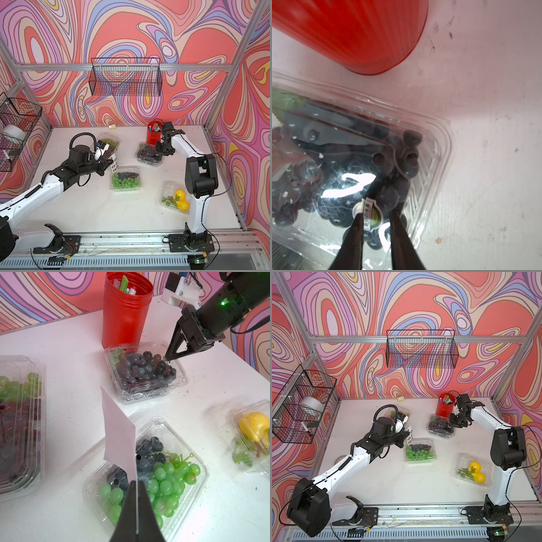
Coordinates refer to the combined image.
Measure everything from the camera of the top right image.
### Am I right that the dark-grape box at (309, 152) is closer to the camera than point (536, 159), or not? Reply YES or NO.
YES

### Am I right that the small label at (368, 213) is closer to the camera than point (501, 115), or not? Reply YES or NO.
YES

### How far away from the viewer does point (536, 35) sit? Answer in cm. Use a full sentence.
Point (536, 35) has a depth from the camera of 14.7 cm.

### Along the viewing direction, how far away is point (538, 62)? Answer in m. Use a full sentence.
From where the picture was taken, point (538, 62) is about 0.150 m away.

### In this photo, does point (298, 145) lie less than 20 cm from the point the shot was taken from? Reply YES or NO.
YES

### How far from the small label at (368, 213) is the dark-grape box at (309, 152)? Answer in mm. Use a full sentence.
The Euclidean distance from the dark-grape box at (309, 152) to the small label at (368, 213) measures 61 mm.

